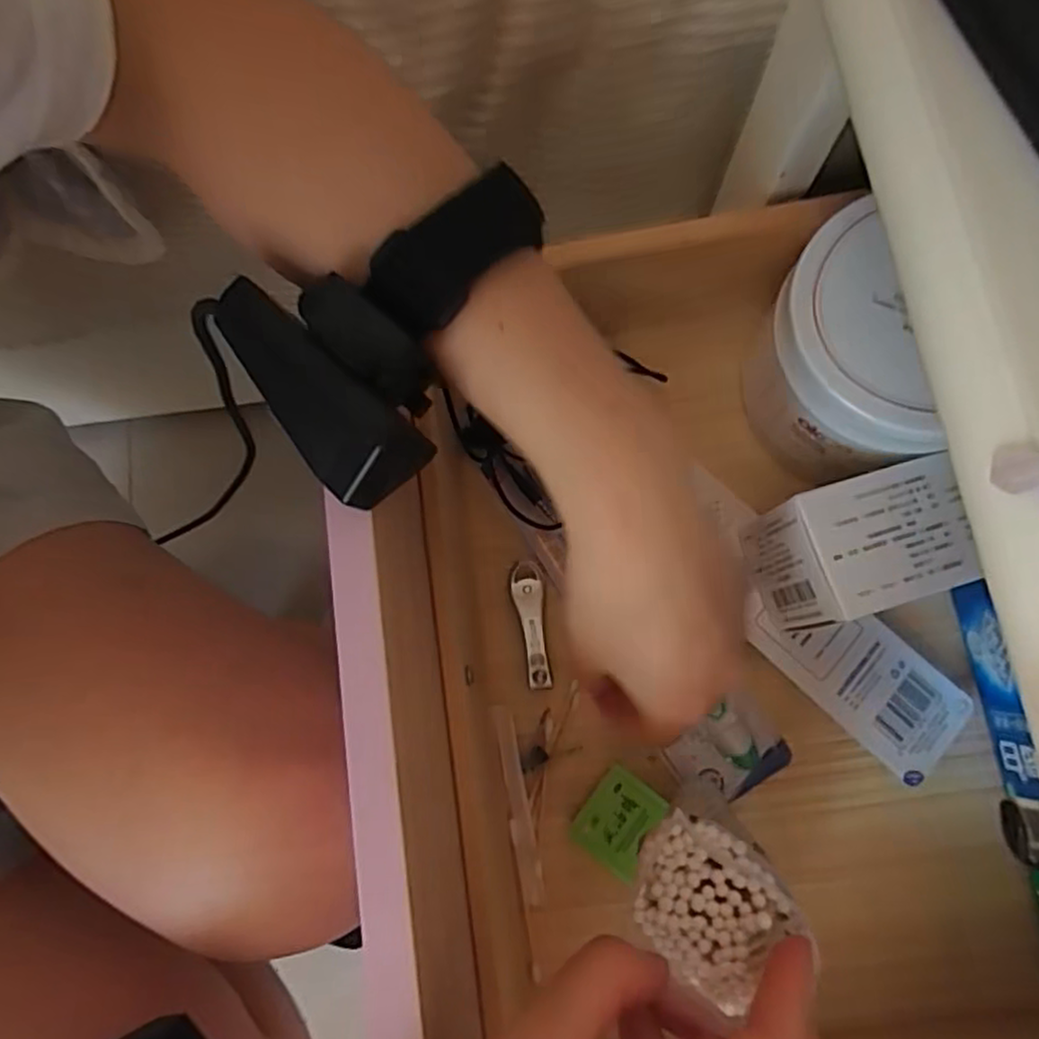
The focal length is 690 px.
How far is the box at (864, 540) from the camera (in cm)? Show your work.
Opposite edges: (749, 580), (966, 515)
Real size: about 9.7 cm
Apparent size = sqrt((966 - 749)^2 + (580 - 515)^2) = 227 px
Depth = focal length * real size / apparent size = 690 * 9.7 / 227 = 29.5 cm
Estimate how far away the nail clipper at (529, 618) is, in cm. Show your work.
Opposite edges: (524, 562), (535, 691)
Real size: about 6.4 cm
Apparent size = sqrt((535 - 524)^2 + (691 - 562)^2) = 129 px
Depth = focal length * real size / apparent size = 690 * 6.4 / 129 = 34.2 cm
